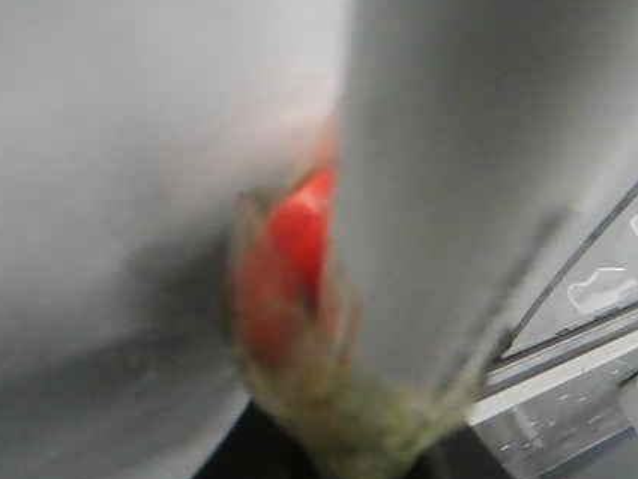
deeper of the point at <424, 368> and the point at <279, 194>: the point at <424, 368>
the point at <44, 383> camera depth: 10.2 centimetres
farther from camera (the point at <105, 392> vs the point at <173, 434>): the point at <173, 434>
